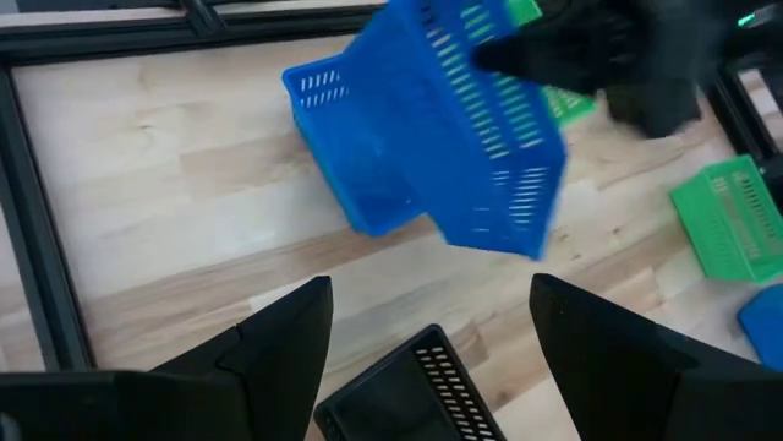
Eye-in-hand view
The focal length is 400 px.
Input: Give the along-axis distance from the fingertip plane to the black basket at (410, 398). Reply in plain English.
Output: Measured along the approach axis, the fingertips are short of the black basket at (410, 398) by 174 millimeters.
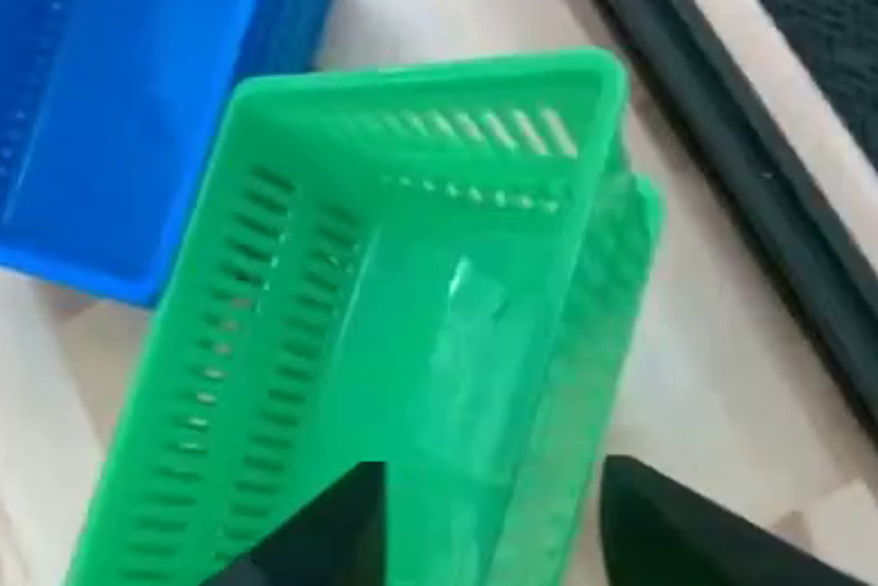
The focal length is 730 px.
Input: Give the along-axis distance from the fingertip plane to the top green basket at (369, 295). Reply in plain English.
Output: Measured along the approach axis, the fingertips are short of the top green basket at (369, 295) by 126 millimeters.
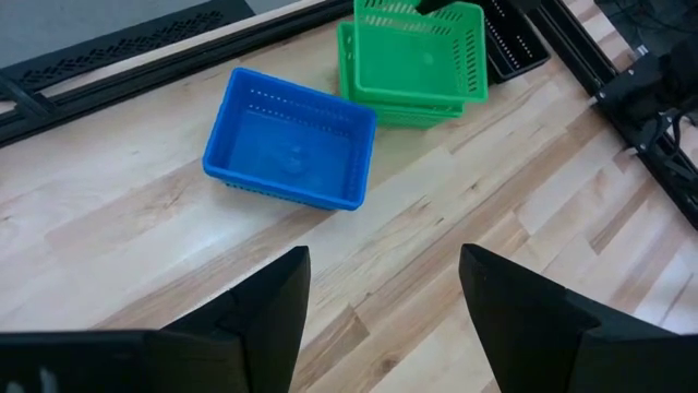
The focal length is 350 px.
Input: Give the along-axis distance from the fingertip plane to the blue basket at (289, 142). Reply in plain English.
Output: Measured along the approach axis, the fingertips are short of the blue basket at (289, 142) by 311 millimeters.
